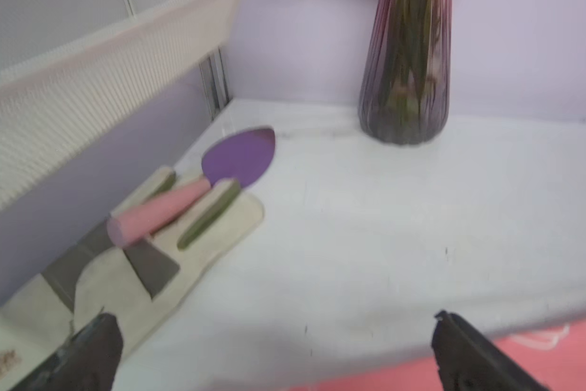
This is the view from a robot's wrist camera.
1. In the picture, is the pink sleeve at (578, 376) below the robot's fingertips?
yes
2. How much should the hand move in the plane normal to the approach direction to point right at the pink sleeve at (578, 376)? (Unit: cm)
right 17.7 and down 11.1
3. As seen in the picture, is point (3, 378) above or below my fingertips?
below
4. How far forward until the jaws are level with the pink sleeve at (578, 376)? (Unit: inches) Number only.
2.0
